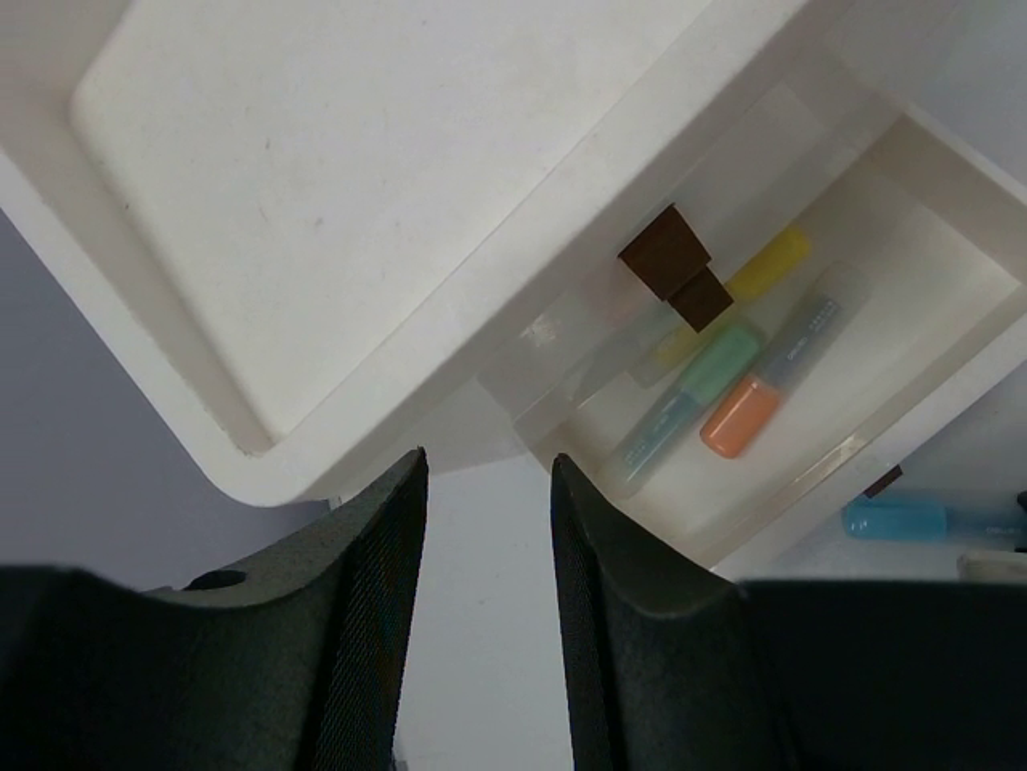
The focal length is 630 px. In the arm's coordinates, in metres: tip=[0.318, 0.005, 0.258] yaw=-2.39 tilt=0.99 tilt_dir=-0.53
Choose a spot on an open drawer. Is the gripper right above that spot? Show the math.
Open drawer: at (923, 241)
Going straight down, the gripper lands at: (667, 440)
Error right in the picture: about 0.134 m
Error up in the picture: about 0.106 m
Picture right, in the arm's axes = (cos(yaw), sin(yaw)) = (cos(-2.39), sin(-2.39)) = (-0.731, -0.683)
Picture up, in the arm's axes = (-sin(yaw), cos(yaw)) = (0.683, -0.731)
Move = error right * picture right + error up * picture up = 0.134 * (-0.731, -0.683) + 0.106 * (0.683, -0.731) = (-0.026, -0.169) m
Target = tip + move = (0.318, 0.005) + (-0.026, -0.169) = (0.292, -0.164) m
Distance to move = sqrt((-0.026)^2 + (-0.169)^2) = 0.171 m
Lined up (within 0.02 m)? 0.171 >= 0.02, so no
